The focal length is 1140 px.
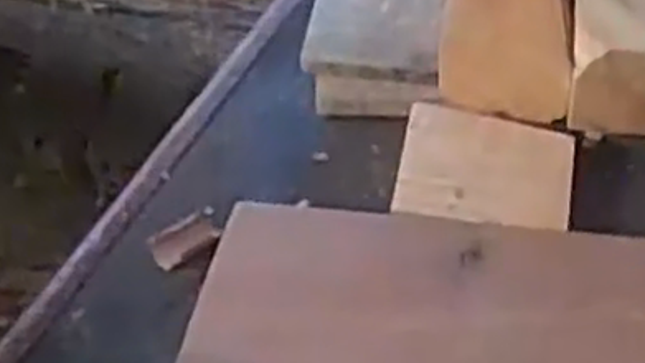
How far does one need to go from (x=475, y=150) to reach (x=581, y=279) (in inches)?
3.30

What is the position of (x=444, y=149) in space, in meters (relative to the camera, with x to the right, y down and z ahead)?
(0.049, -0.013, 0.457)

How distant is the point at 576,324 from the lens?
1.257 ft

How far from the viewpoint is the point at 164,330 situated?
16.65 inches

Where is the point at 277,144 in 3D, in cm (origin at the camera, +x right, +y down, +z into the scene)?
(-1.8, -1.6, 48.5)

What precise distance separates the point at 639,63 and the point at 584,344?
11.8cm

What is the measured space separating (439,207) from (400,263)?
4.0 cm

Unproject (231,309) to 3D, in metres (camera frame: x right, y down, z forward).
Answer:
(-0.031, 0.044, 0.398)

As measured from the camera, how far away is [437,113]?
46.8 cm

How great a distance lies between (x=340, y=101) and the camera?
1.591 ft

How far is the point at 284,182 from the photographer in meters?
0.470

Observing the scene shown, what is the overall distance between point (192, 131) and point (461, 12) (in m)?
0.126

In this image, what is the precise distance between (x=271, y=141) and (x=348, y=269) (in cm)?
9.8

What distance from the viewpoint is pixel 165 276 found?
43.8cm

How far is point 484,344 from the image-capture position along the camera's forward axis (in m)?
0.385

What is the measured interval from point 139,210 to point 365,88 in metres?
0.106

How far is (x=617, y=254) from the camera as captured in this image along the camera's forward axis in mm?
400

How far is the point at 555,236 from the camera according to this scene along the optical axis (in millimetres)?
405
